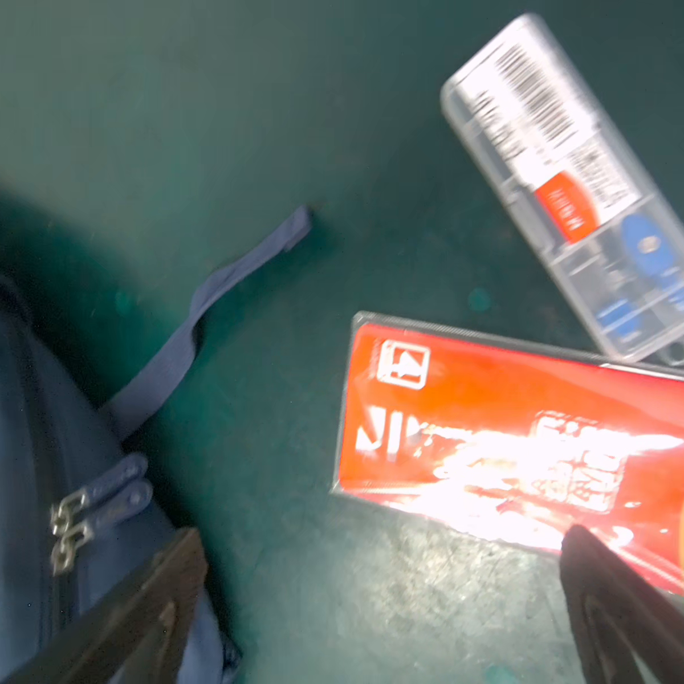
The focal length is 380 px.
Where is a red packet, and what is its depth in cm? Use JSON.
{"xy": [544, 438], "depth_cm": 16.3}
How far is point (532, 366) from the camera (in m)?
0.164
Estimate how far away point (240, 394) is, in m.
0.215
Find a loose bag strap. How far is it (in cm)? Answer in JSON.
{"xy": [178, 351], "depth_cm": 22.4}
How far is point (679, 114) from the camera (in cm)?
14.6
